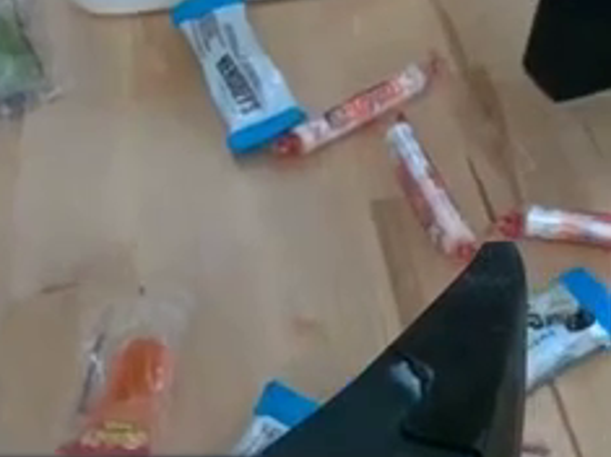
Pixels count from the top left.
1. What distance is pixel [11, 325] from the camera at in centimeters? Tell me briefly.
The depth is 32.5 cm.
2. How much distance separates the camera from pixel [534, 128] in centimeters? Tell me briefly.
It's about 35.3 cm away.
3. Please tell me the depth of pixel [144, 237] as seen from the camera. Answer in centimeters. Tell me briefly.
Pixel [144, 237] sits about 34.2 cm away.
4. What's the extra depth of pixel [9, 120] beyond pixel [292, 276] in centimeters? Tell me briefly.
About 6.2 cm.
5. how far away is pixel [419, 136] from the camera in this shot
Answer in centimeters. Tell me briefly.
35.8 cm from the camera.
